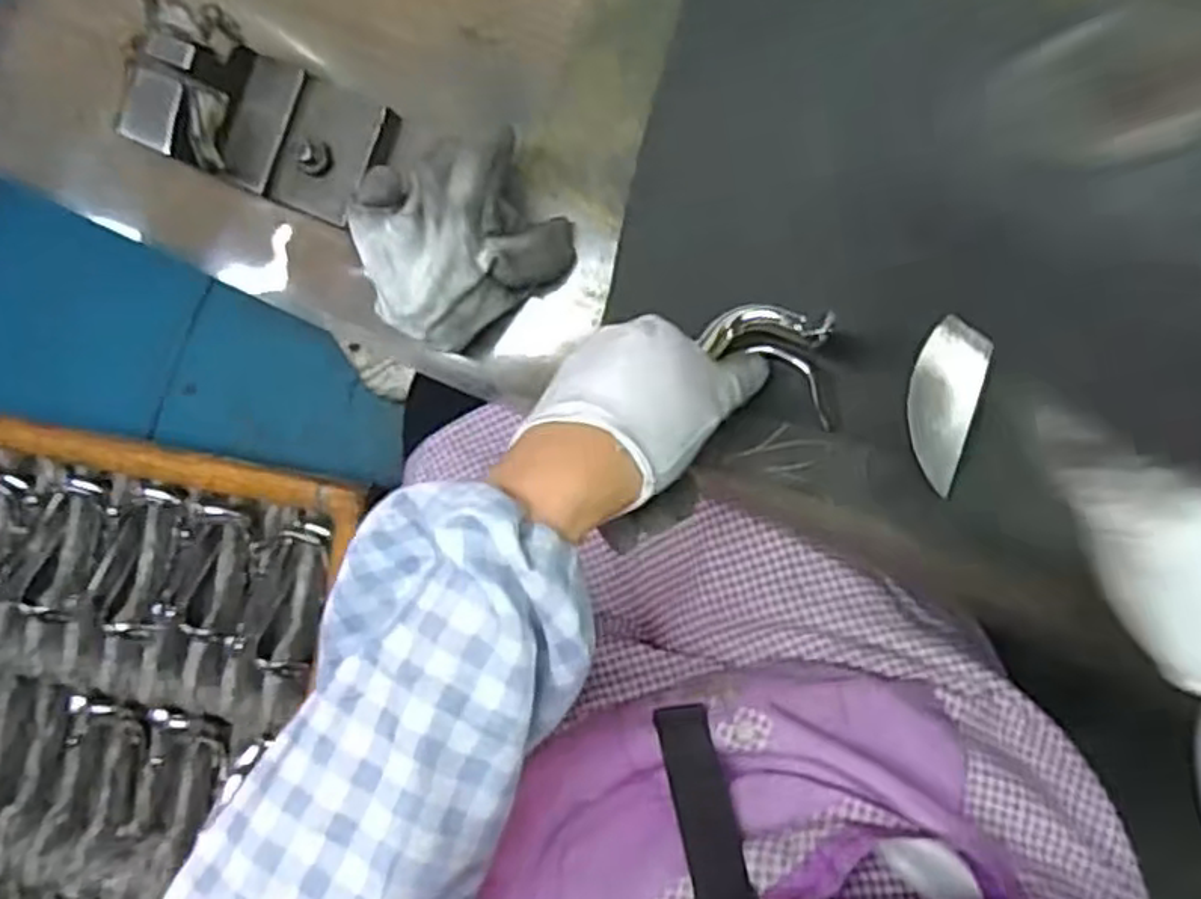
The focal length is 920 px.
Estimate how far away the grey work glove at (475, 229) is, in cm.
41.5
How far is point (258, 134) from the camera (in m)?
0.39
